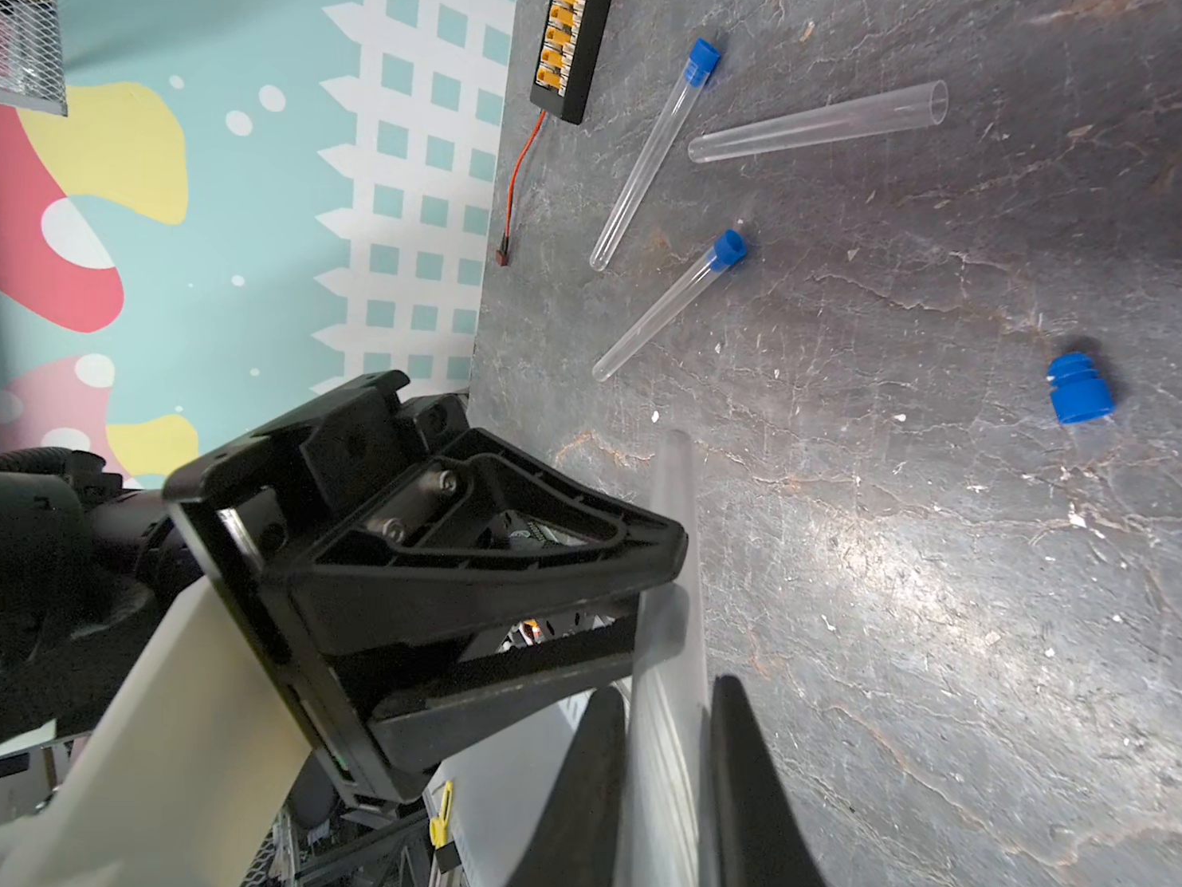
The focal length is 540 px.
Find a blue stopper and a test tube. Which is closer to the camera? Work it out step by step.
Blue stopper: at (1081, 395), depth ~ 17.7 cm
Test tube: at (704, 56), depth ~ 31.5 cm
Depths: 17.7 < 31.5
Answer: blue stopper
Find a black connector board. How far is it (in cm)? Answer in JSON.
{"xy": [567, 33], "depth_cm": 42.0}
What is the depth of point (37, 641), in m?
0.15
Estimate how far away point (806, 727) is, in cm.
28.1
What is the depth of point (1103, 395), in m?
0.18
